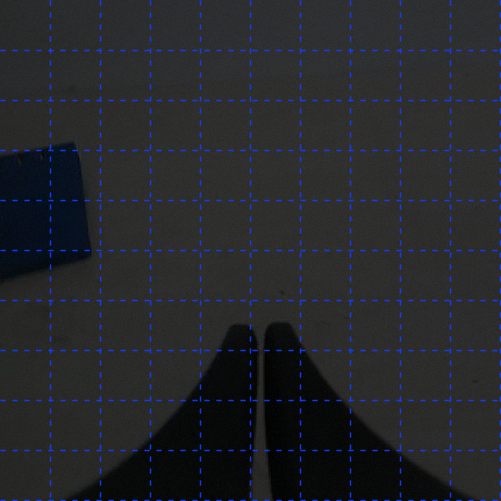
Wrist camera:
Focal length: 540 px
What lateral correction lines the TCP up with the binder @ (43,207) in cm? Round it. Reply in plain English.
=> About 18cm to the left.
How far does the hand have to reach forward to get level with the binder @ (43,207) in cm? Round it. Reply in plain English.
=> 32cm forward.
